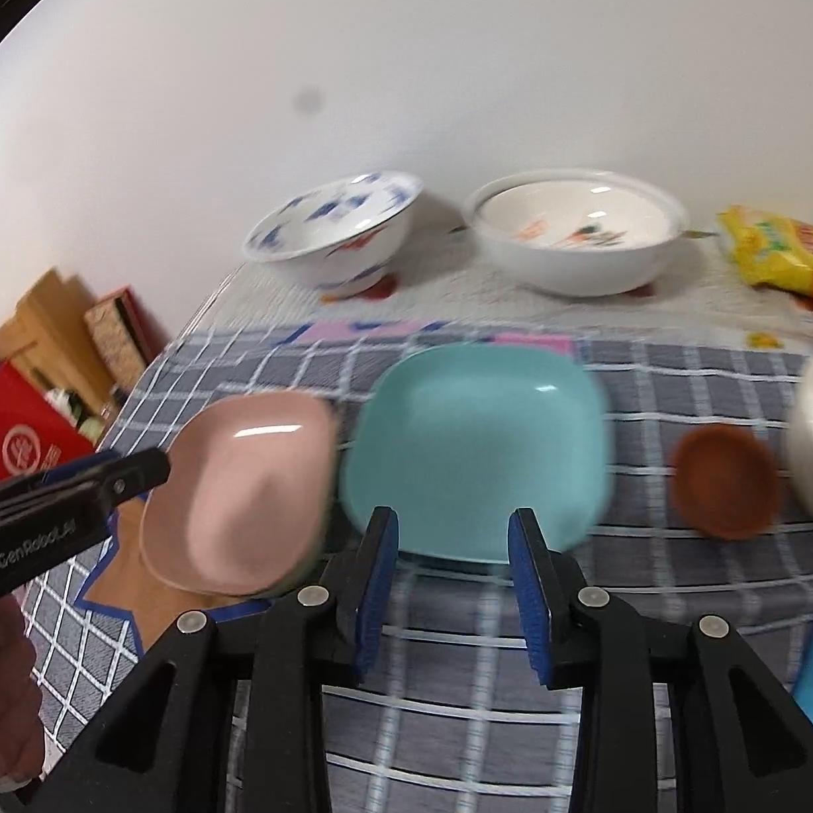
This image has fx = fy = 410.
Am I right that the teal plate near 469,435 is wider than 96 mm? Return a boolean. True
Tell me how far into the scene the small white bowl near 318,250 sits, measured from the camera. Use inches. 11.8
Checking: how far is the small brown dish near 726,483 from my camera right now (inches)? 7.6
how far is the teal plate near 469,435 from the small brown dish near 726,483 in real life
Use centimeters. 16.1
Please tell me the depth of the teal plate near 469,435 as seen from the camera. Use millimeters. 255
